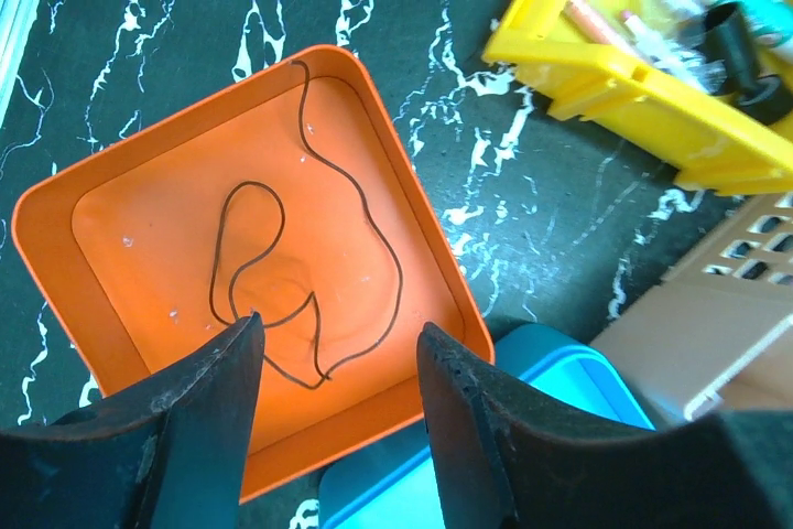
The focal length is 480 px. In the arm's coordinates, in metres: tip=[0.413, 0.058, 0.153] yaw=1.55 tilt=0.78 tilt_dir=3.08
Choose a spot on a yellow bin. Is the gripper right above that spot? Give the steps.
Yellow bin: at (736, 157)
Spot straight below the gripper: (330, 277)
Error right in the image ≈ 0.192 m
Error up in the image ≈ 0.064 m
Image right, in the arm's axes = (cos(yaw), sin(yaw)) = (cos(1.55), sin(1.55)) = (0.021, 1.000)
Image up, in the arm's axes = (-sin(yaw), cos(yaw)) = (-1.000, 0.021)
Move = error right × image right + error up × image up = 0.192 × (0.021, 1.000) + 0.064 × (-1.000, 0.021) = (-0.060, 0.193) m
Goal = tip + move = (0.413, 0.058) + (-0.060, 0.193) = (0.353, 0.251) m
Length of the move = √((-0.060)² + 0.193²) = 0.202 m
Lined up (within 0.02 m)? 0.202 ≥ 0.02, so no
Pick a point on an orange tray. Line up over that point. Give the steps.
Orange tray: at (117, 220)
Spot straight below the gripper: (330, 277)
Error right in the image ≈ -0.123 m
Error up in the image ≈ 0.033 m
Image right, in the arm's axes = (cos(yaw), sin(yaw)) = (cos(1.55), sin(1.55)) = (0.021, 1.000)
Image up, in the arm's axes = (-sin(yaw), cos(yaw)) = (-1.000, 0.021)
Move = error right × image right + error up × image up = -0.123 × (0.021, 1.000) + 0.033 × (-1.000, 0.021) = (-0.036, -0.122) m
Goal = tip + move = (0.413, 0.058) + (-0.036, -0.122) = (0.377, -0.064) m
Length of the move = √((-0.036)² + (-0.122)²) = 0.127 m
Lined up to begin with (within 0.02 m)? 0.127 ≥ 0.02, so no
